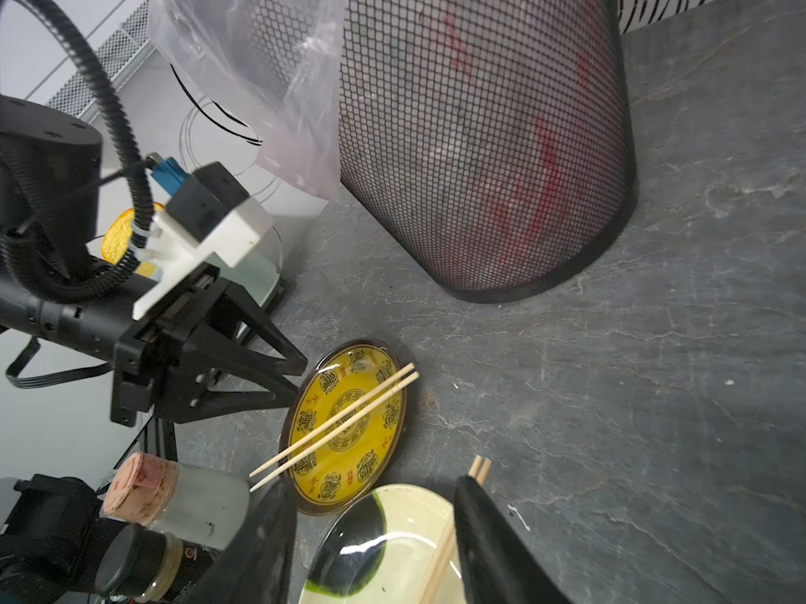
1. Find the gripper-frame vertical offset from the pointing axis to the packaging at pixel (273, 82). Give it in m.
The up/down offset of the packaging at pixel (273, 82) from the tool axis, in the gripper's own frame, is 0.103 m up.
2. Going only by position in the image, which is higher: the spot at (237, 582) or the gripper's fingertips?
The gripper's fingertips are higher in the image.
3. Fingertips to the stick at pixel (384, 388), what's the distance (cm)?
The gap is 19.3 cm.
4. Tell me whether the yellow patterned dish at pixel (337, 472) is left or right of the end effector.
My answer: left.
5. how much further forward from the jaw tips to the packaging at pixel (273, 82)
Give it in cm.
I'd say 13.3 cm.
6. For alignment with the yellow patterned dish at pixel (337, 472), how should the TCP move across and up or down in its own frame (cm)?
To center the yellow patterned dish at pixel (337, 472) on the tool axis, the gripper moves 3.2 cm to the left and 16.1 cm down.
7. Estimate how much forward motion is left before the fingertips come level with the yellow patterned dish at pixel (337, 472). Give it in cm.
I'd say 13.2 cm.
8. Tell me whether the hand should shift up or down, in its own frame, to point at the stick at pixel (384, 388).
In the tool frame, pointing straight at the stick at pixel (384, 388) requires the gripper to move down.
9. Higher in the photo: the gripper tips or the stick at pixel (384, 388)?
In the photo, the stick at pixel (384, 388) appears higher than the gripper tips.
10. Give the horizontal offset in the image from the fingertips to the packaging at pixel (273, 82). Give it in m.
Roughly 0.051 m to the left for the packaging at pixel (273, 82).
